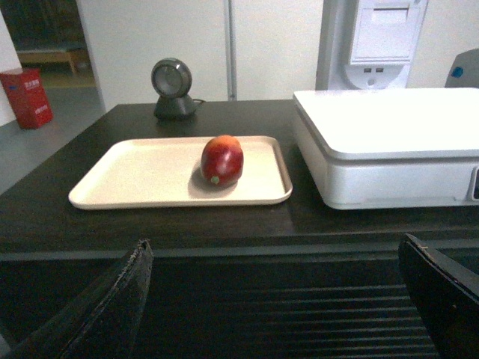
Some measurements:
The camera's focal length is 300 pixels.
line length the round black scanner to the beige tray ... 30.9 centimetres
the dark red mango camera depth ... 40.8 centimetres
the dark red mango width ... 6.0 centimetres
